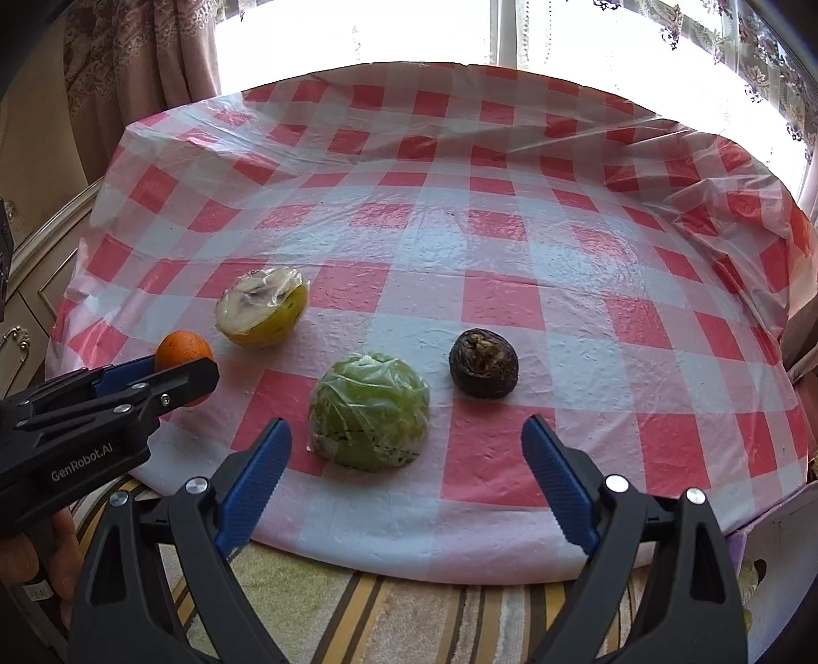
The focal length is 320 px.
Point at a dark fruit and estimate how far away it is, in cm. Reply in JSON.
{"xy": [484, 367], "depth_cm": 15.5}
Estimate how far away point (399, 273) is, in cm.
23.6
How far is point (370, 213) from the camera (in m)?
0.305
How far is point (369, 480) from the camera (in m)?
0.136
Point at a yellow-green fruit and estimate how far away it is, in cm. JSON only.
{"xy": [259, 312], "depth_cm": 16.5}
